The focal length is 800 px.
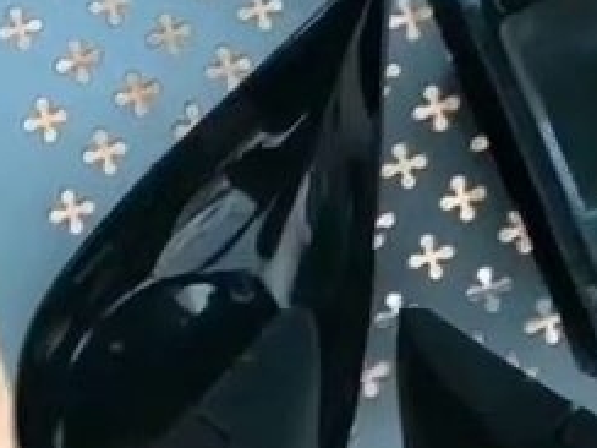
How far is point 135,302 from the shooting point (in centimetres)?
12.1

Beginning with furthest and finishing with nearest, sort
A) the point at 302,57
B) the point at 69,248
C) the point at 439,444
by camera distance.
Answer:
the point at 69,248
the point at 302,57
the point at 439,444

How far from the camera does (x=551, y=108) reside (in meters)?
0.12

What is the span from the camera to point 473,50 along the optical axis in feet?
0.38

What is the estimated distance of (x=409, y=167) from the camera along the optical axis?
13.6cm

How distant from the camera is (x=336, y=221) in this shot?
115mm

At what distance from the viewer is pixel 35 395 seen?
12.1cm

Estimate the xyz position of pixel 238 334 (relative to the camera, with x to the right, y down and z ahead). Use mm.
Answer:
(-9, 16, 117)

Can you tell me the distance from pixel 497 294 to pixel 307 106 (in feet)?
0.16

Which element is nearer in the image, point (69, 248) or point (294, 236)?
point (294, 236)

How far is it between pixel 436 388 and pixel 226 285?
40mm

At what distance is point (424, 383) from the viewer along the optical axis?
0.09 meters

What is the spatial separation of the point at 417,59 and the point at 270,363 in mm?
69

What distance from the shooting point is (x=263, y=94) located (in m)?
0.12

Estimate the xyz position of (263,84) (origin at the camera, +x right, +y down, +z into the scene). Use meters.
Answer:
(-0.005, -0.020, 0.115)

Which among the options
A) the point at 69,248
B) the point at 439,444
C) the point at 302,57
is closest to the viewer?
the point at 439,444

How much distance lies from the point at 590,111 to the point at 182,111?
0.215ft

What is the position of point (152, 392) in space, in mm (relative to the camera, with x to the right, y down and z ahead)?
(-22, 26, 121)

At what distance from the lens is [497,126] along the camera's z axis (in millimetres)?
118
